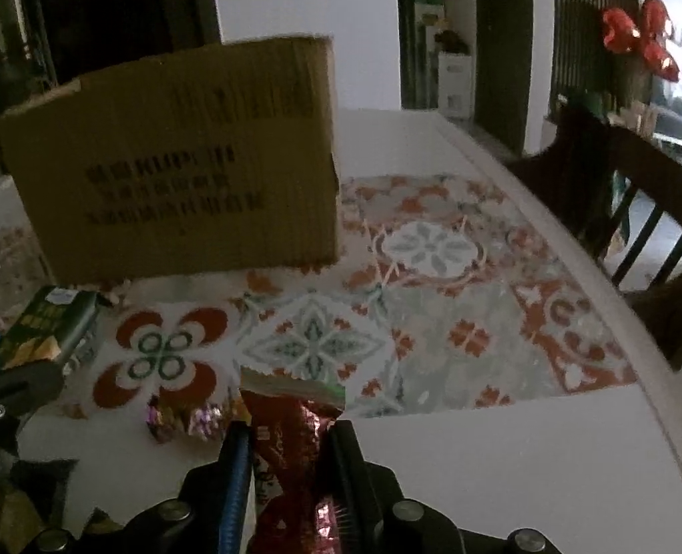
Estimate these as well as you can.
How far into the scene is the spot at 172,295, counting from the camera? 26.7 cm.
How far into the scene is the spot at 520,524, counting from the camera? 14.0 cm.
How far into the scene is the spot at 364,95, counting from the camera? 135.9 cm.
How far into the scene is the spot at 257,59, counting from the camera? 20.0 cm.
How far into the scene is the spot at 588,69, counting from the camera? 192.9 cm.
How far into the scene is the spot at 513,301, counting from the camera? 25.6 cm.
